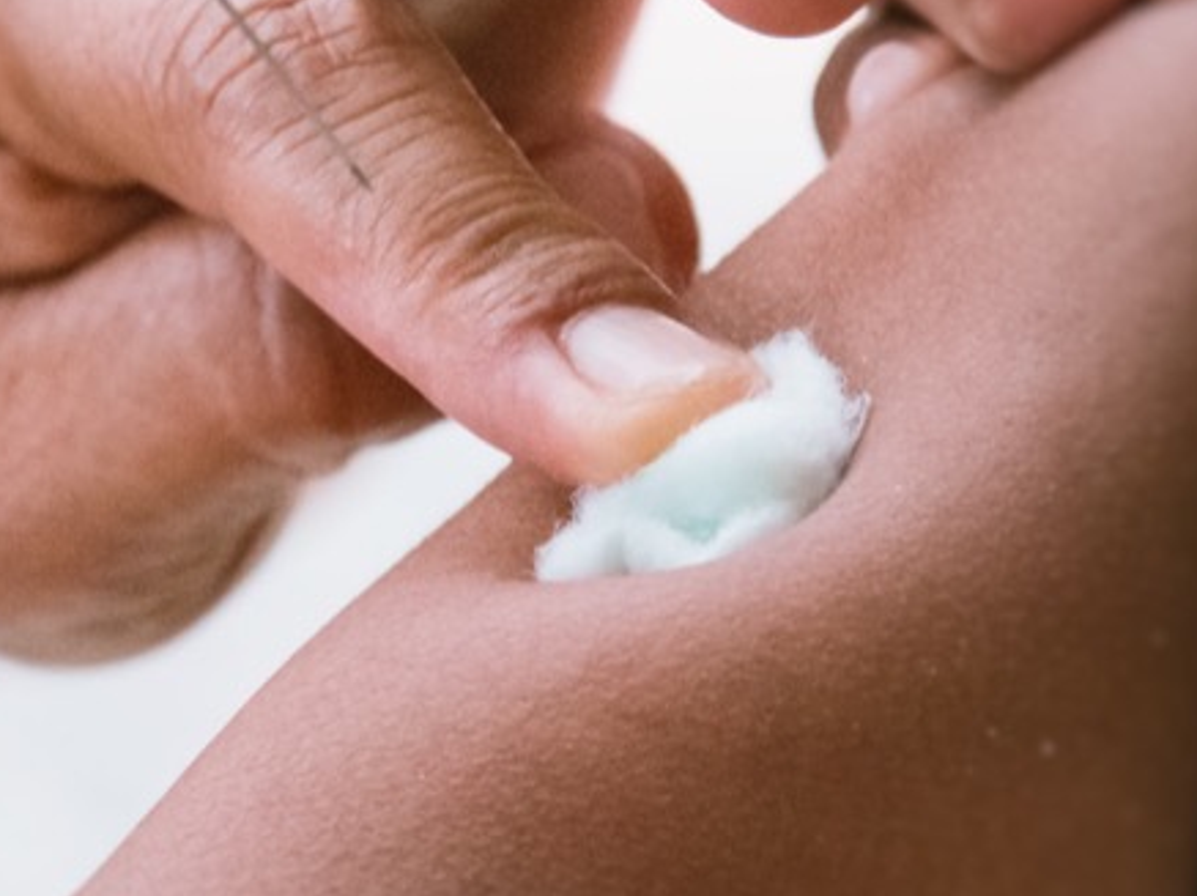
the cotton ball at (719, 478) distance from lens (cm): 24.3
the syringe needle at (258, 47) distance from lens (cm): 22.2
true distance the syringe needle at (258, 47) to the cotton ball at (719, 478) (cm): 5.1
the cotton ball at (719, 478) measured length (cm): 2.9
